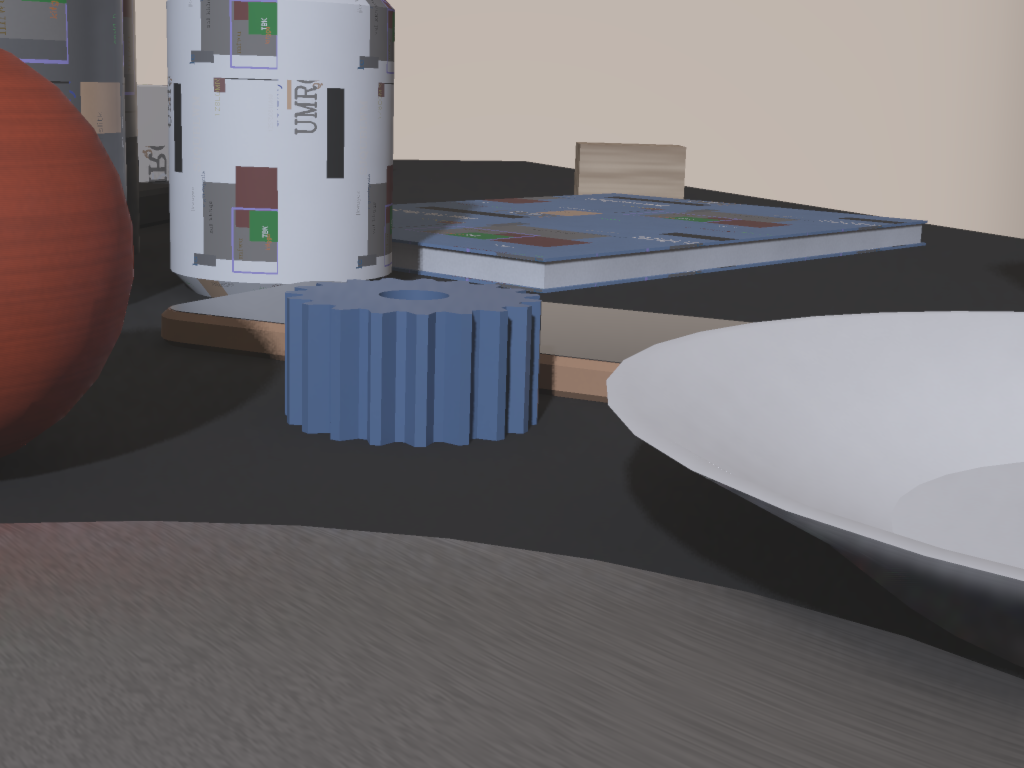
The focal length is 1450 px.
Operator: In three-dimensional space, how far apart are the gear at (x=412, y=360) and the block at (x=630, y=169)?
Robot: Approx. 523 millimeters.
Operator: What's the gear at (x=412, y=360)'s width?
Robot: Approx. 45 millimeters.
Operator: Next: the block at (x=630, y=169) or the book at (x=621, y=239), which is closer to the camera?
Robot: The book.
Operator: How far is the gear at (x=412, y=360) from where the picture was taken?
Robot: Approx. 242 millimeters.
